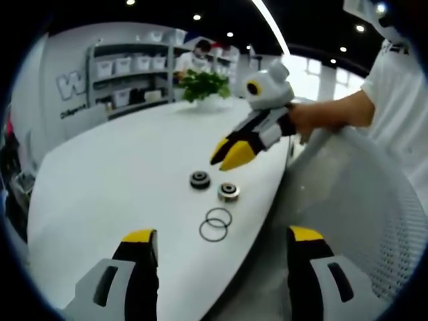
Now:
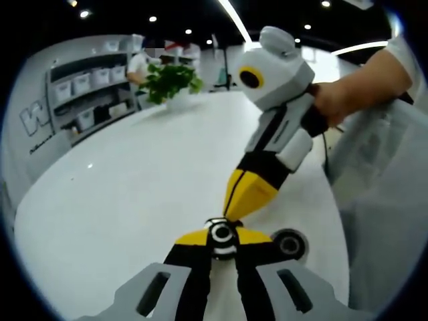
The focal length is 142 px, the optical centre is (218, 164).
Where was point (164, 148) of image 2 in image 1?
[188, 137]
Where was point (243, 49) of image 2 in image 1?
[280, 60]
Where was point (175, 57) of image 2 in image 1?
[214, 57]
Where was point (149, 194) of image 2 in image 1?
[173, 158]
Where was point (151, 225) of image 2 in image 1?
[170, 170]
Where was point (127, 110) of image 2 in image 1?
[161, 97]
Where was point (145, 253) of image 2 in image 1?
[163, 180]
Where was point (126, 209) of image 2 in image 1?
[158, 162]
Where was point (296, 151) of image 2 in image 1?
moved
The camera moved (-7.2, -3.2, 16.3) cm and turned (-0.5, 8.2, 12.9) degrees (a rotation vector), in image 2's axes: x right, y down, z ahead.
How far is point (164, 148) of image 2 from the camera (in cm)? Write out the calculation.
In image 1: (188, 137)
Lens distortion: small
Corrected for the turn = (188, 137) rotated by (0.5, -8.2, -12.9) degrees = (160, 145)
Shift in x = 160 - 164 = -4 px, too small to triangulate
Depth ≈ 32.9 cm
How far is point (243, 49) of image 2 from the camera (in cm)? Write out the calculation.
In image 1: (280, 60)
Lens distortion: too large to triangulate
Depth ≈ 376.5 cm
